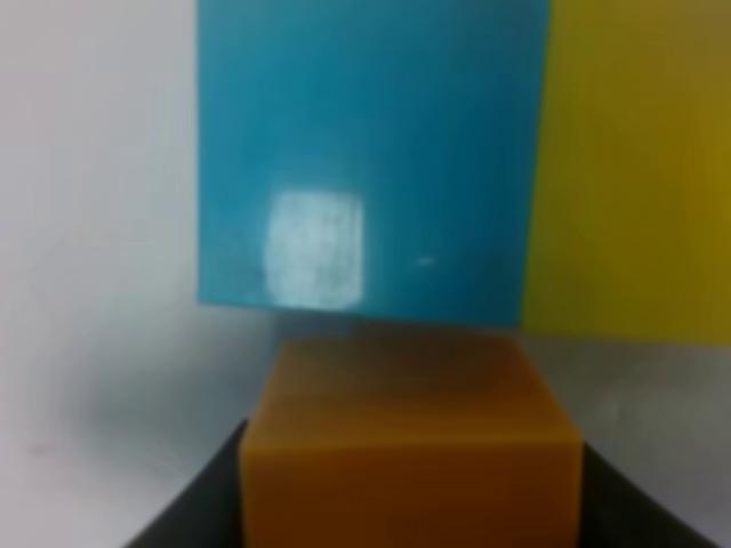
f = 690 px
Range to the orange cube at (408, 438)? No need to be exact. 9cm
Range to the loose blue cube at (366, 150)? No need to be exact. 9cm
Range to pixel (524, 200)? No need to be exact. 9cm
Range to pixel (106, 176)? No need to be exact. 13cm
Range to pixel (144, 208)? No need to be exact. 13cm
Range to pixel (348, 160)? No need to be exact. 9cm
